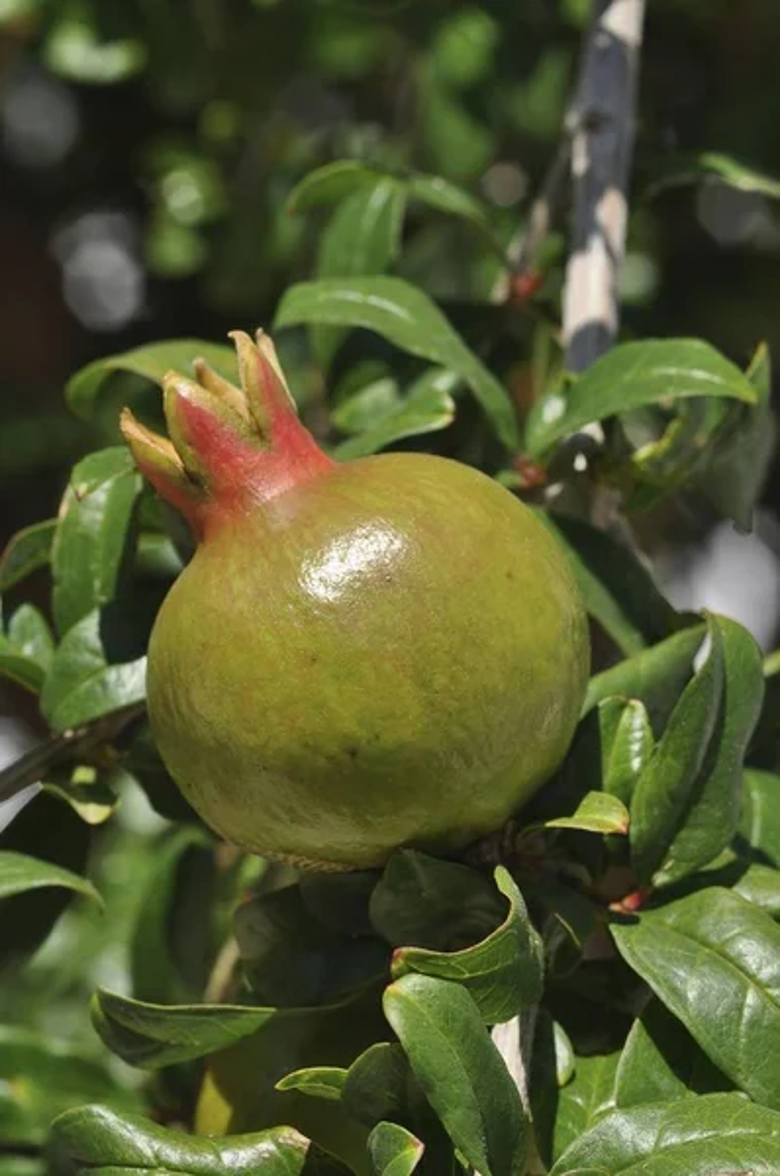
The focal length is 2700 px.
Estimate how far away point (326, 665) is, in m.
0.417
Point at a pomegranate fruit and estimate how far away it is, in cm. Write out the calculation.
Location: (349, 636)
Edges: (169, 377), (487, 832)
Apparent size = √((487 − 169)² + (832 − 377)²) = 555 px
Real size ≈ 8.8 cm
Depth = focal length × real size ÷ apparent size = 2700 × 8.8 ÷ 555 = 42.8 cm
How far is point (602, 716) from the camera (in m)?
0.468
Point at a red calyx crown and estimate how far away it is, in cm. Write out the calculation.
Location: (226, 438)
Edges: (155, 487), (291, 396)
Apparent size = √((291 − 155)² + (487 − 396)²) = 164 px
Real size ≈ 2.7 cm
Depth = focal length × real size ÷ apparent size = 2700 × 2.7 ÷ 164 = 44.5 cm
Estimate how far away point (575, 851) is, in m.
0.471
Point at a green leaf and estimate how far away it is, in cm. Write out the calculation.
Location: (677, 763)
Edges: (637, 877), (720, 628)
Apparent size = √((720 − 637)² + (877 − 628)²) = 262 px
Real size ≈ 4.4 cm
Depth = focal length × real size ÷ apparent size = 2700 × 4.4 ÷ 262 = 45.3 cm
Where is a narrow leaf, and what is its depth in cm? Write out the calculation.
Location: (402, 332)
Edges: (302, 283), (514, 412)
Apparent size = √((514 − 302)² + (412 − 283)²) = 248 px
Real size ≈ 4.9 cm
Depth = focal length × real size ÷ apparent size = 2700 × 4.9 ÷ 248 = 53.3 cm
